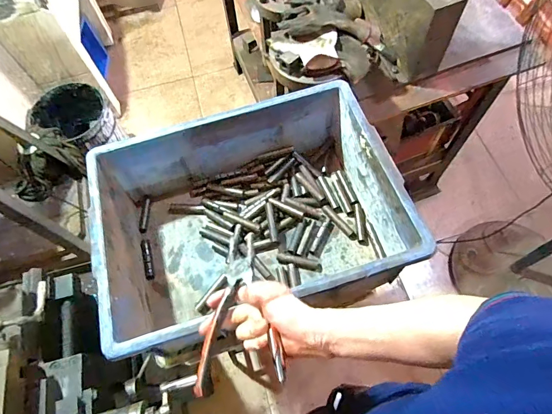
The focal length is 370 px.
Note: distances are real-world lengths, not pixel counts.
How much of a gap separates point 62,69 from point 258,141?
1.253 meters

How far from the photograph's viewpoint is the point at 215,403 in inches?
50.53

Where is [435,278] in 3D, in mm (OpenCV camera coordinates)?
(633, 282, 1462)

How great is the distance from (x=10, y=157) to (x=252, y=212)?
3.557 feet

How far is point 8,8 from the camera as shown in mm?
1304

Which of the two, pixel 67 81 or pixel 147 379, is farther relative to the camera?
pixel 67 81

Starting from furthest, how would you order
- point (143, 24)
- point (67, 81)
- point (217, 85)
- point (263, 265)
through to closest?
1. point (143, 24)
2. point (217, 85)
3. point (67, 81)
4. point (263, 265)

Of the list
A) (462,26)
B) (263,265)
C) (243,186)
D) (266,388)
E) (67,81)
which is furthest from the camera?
(67,81)

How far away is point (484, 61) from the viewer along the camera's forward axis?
100.4 centimetres

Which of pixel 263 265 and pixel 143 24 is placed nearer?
pixel 263 265

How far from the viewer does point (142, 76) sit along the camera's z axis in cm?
204.1

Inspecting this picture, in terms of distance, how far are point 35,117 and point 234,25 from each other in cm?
94.0

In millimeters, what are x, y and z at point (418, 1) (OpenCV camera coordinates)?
(305, -439, 790)

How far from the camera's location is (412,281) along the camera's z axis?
1.479 meters

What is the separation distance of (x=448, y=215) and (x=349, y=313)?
1367 mm

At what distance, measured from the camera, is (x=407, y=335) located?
0.375 meters

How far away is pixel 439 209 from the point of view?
5.314 ft

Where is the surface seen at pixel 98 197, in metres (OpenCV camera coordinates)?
(-0.287, -0.015, 0.598)

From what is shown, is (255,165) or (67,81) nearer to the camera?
(255,165)

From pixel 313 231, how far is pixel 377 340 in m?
0.342

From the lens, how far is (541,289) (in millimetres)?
1339

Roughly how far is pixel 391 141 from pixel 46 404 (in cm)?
114.2

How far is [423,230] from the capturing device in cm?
53.4
